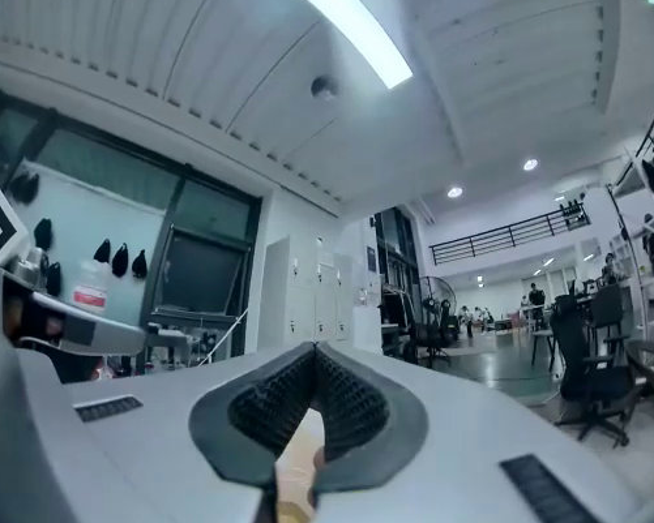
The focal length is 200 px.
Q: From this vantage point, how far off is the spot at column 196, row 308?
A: 2148 millimetres
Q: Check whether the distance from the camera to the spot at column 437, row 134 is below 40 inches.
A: no
